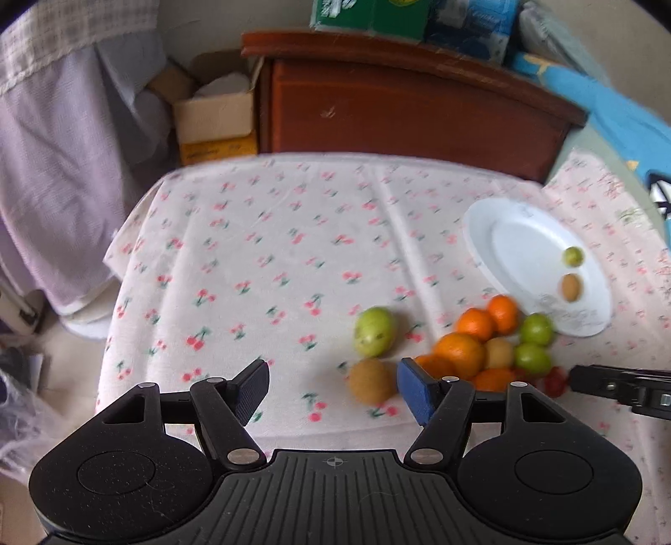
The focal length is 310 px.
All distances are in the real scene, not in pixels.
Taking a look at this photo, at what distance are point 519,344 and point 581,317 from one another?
95 millimetres

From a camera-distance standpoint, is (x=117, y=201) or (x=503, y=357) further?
(x=117, y=201)

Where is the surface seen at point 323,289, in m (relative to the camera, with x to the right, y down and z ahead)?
(-0.009, 0.000, 0.239)

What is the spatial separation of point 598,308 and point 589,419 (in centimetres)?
13.5

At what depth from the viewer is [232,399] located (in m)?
0.100

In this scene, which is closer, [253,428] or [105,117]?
[253,428]

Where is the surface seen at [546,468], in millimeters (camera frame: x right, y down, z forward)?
(46, 39, 48)

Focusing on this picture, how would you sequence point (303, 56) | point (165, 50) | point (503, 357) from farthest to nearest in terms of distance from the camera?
point (165, 50) → point (303, 56) → point (503, 357)

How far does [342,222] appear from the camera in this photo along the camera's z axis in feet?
0.967

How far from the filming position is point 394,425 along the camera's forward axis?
176 mm

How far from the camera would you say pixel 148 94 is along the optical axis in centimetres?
32.9

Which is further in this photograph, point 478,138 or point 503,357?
point 478,138

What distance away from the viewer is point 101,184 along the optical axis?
0.336m

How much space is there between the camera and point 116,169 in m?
0.334

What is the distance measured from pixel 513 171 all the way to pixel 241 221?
1.326 feet

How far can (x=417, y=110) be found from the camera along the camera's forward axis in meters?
0.321

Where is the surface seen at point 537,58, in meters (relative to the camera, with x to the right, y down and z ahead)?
(0.387, -0.443, 0.378)

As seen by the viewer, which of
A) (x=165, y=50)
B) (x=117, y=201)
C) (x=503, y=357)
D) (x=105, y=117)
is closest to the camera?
(x=503, y=357)

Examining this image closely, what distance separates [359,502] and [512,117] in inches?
18.10

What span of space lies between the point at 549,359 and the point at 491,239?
0.151 meters

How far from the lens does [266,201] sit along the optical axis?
30.4 centimetres

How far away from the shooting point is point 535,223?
0.333 meters

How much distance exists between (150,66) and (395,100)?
0.382 metres
